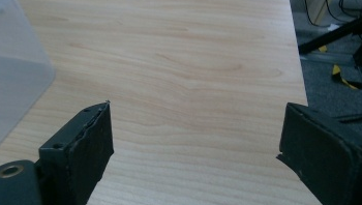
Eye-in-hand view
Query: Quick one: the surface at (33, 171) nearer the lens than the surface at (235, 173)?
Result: Yes.
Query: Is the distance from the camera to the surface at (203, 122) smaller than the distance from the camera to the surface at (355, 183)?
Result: No.
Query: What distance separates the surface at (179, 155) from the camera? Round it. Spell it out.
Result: Eighteen centimetres.
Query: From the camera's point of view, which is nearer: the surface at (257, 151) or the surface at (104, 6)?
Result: The surface at (257, 151).
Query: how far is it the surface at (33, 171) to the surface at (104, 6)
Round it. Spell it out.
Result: Thirty-four centimetres.
